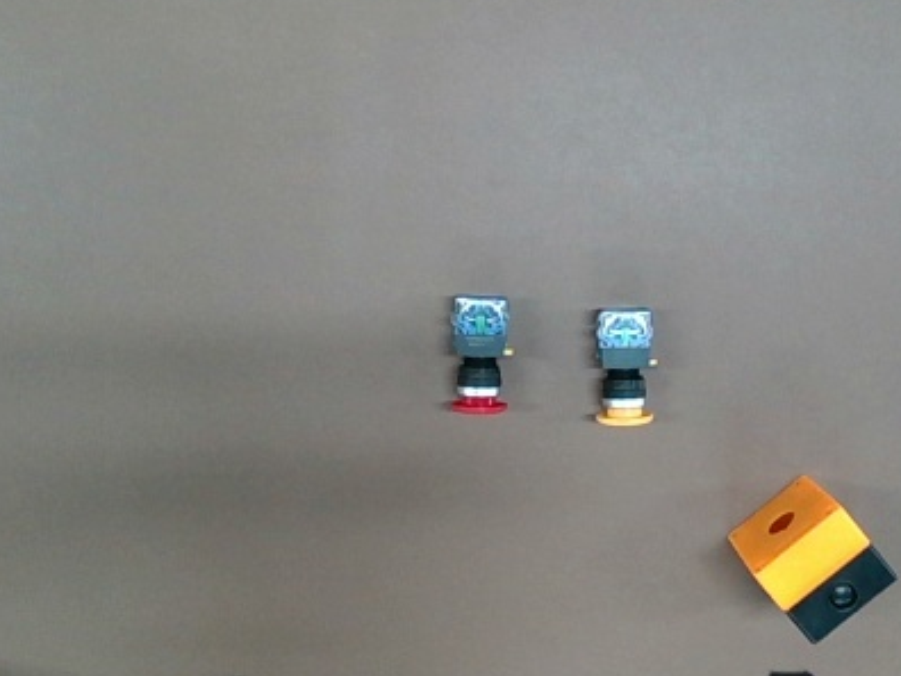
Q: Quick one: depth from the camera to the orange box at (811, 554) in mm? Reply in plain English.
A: Depth: 555 millimetres.
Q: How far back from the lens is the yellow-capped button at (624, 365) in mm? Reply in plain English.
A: Approximately 576 millimetres.
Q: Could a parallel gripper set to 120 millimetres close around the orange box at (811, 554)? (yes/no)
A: Yes
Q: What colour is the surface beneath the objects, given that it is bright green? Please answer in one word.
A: Grey
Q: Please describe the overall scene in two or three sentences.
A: Two small push-button components lie side by side on a plain grey-brown surface, one with a red cap and the other with a yellow-orange cap. To the lower right is an orange-yellow and black box, set at an angle. The rest of the surface is mostly empty.
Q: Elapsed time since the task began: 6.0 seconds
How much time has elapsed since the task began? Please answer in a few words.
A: 6.0 seconds
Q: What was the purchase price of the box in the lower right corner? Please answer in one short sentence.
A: The price cannot be determined from the photo.
